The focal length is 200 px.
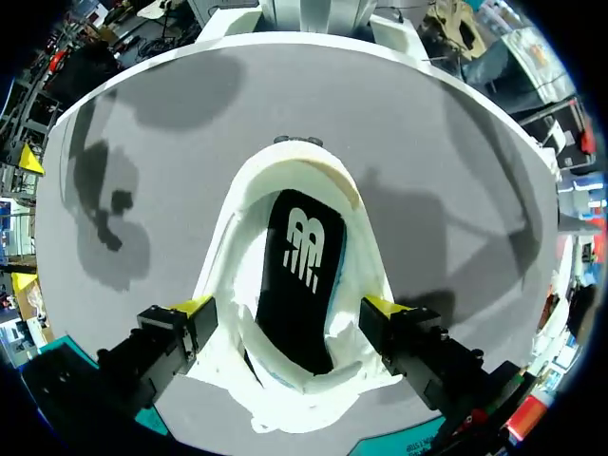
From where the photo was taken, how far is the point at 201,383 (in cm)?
19.0

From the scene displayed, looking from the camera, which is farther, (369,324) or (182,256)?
(182,256)

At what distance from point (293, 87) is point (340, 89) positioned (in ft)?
0.176

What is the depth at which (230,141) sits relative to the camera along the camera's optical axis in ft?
0.618

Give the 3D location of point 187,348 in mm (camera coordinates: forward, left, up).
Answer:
(66, 46, -53)

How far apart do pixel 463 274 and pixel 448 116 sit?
0.211 metres

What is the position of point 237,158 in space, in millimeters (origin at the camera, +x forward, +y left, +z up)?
(188, 58, 68)

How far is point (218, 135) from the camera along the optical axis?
0.619 feet

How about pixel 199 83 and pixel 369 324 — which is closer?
pixel 369 324

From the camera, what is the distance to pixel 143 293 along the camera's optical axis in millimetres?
191

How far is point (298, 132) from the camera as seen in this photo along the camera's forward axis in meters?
0.187

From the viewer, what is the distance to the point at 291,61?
187 mm

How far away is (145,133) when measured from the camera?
0.190 m

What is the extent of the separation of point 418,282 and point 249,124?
0.249 m

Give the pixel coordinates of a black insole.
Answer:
(299, 275)

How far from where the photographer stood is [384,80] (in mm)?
185

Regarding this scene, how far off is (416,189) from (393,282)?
0.102 m
